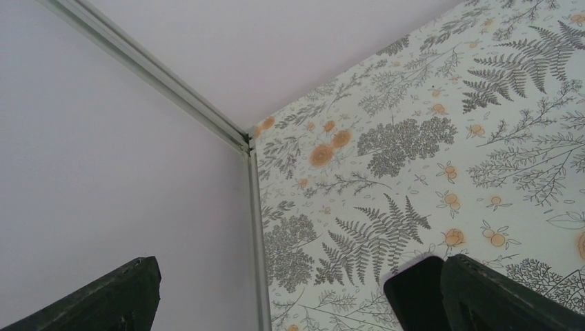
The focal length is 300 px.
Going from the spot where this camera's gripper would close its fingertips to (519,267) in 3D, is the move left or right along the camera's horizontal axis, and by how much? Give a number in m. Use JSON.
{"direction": "right", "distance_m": 0.208}

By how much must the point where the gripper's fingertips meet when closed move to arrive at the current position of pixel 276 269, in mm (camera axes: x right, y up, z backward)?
(-25, -111, -319)

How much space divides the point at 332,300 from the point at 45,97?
39.3 cm

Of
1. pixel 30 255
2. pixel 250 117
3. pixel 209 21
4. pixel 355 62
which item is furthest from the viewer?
pixel 250 117

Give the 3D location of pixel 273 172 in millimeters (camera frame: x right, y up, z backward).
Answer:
(-34, -12, -511)

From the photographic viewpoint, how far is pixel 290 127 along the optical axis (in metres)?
0.54

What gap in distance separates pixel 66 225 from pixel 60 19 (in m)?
0.28

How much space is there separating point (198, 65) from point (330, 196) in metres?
0.31

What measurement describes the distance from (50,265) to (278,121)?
398 mm

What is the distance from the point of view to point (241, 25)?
45.7 centimetres

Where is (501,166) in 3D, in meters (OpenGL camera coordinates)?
(0.227, -0.002, -0.323)

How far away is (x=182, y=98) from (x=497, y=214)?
488 millimetres

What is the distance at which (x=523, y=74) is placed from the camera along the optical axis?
0.36 metres

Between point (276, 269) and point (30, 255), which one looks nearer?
point (30, 255)

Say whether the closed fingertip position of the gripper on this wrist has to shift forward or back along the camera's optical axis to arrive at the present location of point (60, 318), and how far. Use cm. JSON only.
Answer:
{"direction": "back", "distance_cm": 3.7}

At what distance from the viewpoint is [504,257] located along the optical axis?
0.931 feet

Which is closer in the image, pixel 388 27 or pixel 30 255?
pixel 30 255

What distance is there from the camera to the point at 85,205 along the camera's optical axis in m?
0.31

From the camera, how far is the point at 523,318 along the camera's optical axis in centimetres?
6.1

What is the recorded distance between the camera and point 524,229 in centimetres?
28.5

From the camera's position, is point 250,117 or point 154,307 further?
point 250,117

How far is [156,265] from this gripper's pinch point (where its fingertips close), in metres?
0.05

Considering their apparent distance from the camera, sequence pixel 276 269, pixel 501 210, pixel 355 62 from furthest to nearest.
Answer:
pixel 355 62, pixel 276 269, pixel 501 210

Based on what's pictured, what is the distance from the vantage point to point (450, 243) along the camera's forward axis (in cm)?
31.4

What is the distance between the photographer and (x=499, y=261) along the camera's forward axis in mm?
284

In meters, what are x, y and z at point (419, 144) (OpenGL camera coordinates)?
(0.164, 0.026, -0.389)

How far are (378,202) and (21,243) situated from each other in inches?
14.25
